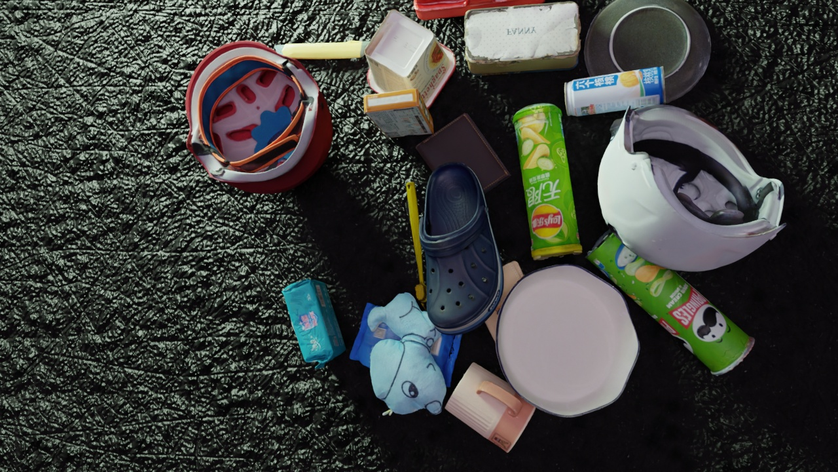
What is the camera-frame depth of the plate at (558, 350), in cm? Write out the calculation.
Edges: (567, 264), (567, 417)
True size parallel to the image plane ≈ 21.2 cm
Apparent size = 417 - 264 = 153 px
Focal length ≈ 600 px
Distance from the camera = focal length × true size / apparent size = 600 × 21.2 / 153 = 83.1 cm
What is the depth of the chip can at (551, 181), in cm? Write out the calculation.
Edges: (535, 103), (558, 256)
True size parallel to the image plane ≈ 22.2 cm
Apparent size = √((558 - 535)² + (256 - 103)²) = 155 px
Distance from the camera = focal length × true size / apparent size = 600 × 22.2 / 155 = 85.9 cm
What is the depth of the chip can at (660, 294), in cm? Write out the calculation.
Edges: (598, 240), (741, 362)
True size parallel to the image plane ≈ 25.9 cm
Apparent size = √((741 - 598)² + (362 - 240)²) = 188 px
Distance from the camera = focal length × true size / apparent size = 600 × 25.9 / 188 = 82.7 cm
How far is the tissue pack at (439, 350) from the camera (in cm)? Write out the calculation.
Edges: (357, 332), (455, 364)
True size parallel to the image plane ≈ 15.2 cm
Apparent size = √((455 - 357)² + (364 - 332)²) = 103 px
Distance from the camera = focal length × true size / apparent size = 600 × 15.2 / 103 = 88.5 cm
